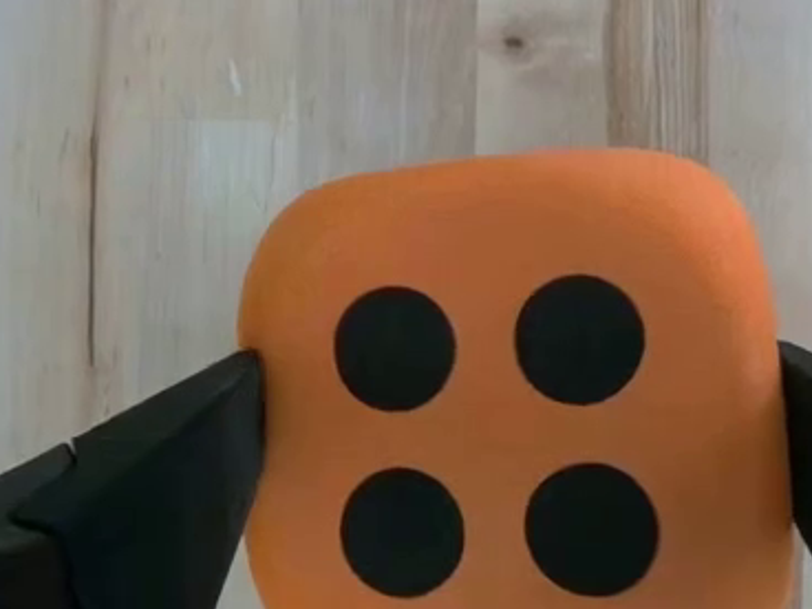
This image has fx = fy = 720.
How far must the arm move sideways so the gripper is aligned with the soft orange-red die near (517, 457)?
0.3cm left
